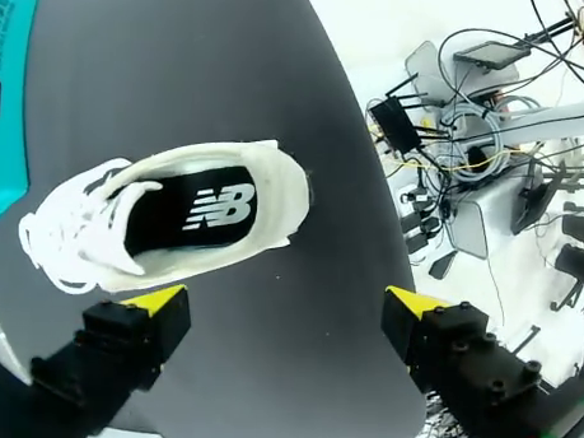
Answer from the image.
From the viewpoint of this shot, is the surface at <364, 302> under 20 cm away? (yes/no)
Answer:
No.
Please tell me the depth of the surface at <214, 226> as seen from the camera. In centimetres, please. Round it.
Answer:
19 cm.
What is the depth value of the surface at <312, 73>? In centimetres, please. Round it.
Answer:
23 cm.
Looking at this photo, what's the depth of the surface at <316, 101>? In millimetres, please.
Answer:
230 mm.
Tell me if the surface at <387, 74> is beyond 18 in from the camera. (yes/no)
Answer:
Yes.
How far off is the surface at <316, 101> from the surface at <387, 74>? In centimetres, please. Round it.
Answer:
83 cm.
